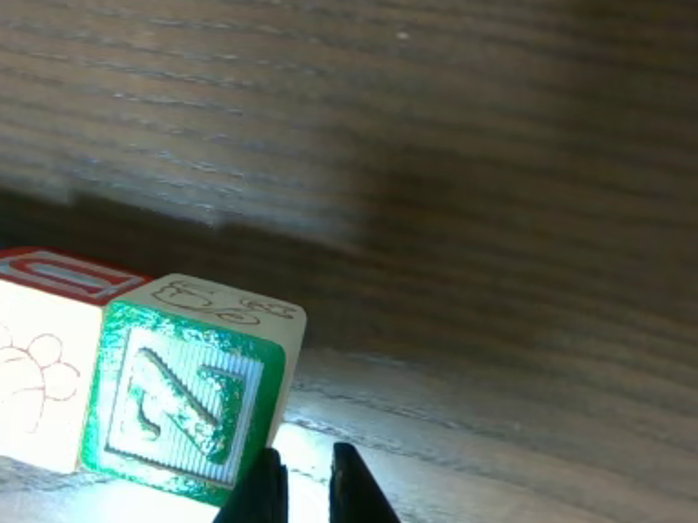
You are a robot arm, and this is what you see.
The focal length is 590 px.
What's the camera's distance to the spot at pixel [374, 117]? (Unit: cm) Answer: approximately 11.6 centimetres
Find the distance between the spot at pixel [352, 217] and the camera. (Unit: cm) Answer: approximately 11.8 centimetres
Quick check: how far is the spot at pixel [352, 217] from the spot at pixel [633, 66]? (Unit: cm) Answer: approximately 5.8 centimetres
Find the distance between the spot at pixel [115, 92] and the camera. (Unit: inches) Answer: approximately 4.6 inches
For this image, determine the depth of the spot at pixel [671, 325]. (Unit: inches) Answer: approximately 4.7 inches
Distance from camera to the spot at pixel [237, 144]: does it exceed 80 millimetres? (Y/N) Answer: Y
